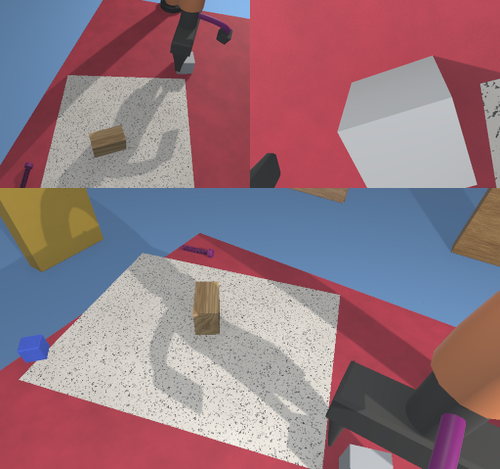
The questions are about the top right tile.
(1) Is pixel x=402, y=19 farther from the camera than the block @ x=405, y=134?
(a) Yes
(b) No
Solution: (a) Yes
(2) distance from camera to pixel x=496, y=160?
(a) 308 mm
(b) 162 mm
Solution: (b) 162 mm
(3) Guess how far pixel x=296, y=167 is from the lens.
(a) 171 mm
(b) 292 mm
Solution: (a) 171 mm
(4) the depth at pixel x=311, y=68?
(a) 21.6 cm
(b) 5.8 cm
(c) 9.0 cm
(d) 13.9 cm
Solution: (d) 13.9 cm
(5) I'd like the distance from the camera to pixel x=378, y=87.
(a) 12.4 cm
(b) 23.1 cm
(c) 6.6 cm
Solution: (a) 12.4 cm
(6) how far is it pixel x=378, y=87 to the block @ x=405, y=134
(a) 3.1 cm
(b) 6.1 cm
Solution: (a) 3.1 cm
